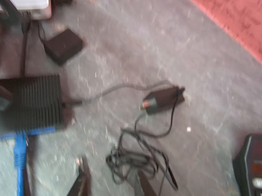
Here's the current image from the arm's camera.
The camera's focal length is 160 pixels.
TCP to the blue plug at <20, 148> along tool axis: 2.7 in
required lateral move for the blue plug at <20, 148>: left
